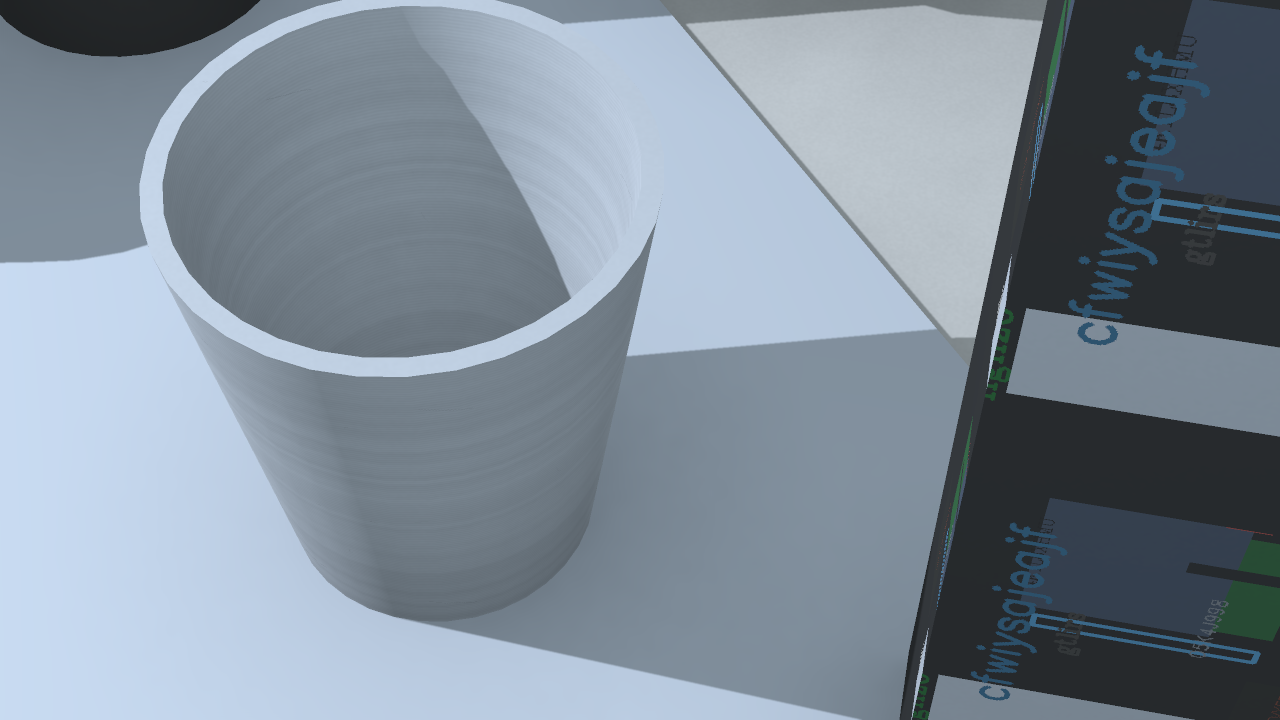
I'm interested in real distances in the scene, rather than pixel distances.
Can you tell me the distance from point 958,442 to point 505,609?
0.307 ft

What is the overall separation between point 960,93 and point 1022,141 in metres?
0.182

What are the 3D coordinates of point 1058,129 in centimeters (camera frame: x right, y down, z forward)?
(3.6, -2.0, 17.7)

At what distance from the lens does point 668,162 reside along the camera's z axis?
0.379 meters

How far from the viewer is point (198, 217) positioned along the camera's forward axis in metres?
0.286

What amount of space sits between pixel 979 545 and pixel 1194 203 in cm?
5.9

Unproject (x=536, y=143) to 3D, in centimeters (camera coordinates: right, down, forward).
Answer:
(-1.5, -3.2, 30.4)

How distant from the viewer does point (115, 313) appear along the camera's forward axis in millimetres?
356

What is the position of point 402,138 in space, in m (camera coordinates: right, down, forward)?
(-0.035, -0.033, 0.309)

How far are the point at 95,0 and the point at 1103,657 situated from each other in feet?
0.766

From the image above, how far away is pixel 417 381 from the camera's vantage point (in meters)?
0.254

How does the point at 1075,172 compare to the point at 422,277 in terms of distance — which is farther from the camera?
the point at 422,277

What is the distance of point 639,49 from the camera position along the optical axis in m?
0.397

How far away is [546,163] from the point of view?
305 millimetres

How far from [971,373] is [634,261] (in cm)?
4.6

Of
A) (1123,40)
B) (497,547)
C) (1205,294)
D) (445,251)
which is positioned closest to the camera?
(1123,40)

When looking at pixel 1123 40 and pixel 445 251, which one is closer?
pixel 1123 40

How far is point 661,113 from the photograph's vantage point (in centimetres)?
38.6

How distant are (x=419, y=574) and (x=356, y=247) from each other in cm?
5.3

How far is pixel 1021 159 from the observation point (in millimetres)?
211

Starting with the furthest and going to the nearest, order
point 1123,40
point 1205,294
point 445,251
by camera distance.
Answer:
point 445,251, point 1205,294, point 1123,40

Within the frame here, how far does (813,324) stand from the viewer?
35.5 cm
